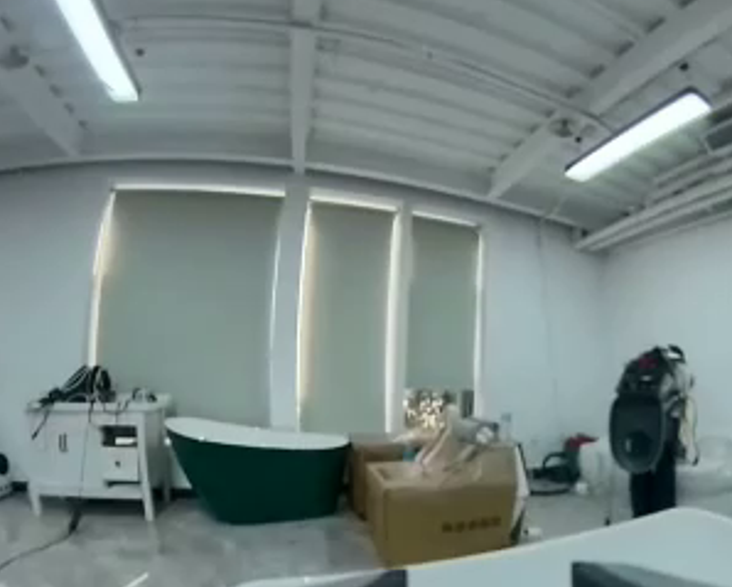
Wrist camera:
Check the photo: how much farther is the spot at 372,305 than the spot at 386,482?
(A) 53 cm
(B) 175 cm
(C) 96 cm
(B)
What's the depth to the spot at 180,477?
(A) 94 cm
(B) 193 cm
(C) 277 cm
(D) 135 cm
(C)
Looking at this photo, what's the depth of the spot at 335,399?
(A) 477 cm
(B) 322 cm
(B)
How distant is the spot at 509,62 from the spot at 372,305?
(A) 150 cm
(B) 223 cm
(B)
